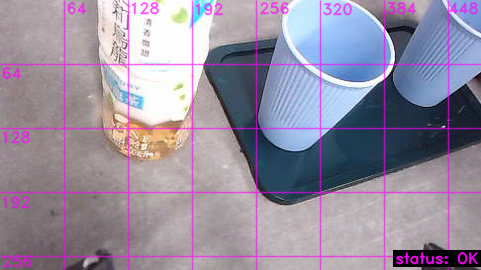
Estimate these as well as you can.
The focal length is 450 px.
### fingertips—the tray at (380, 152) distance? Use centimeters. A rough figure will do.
31

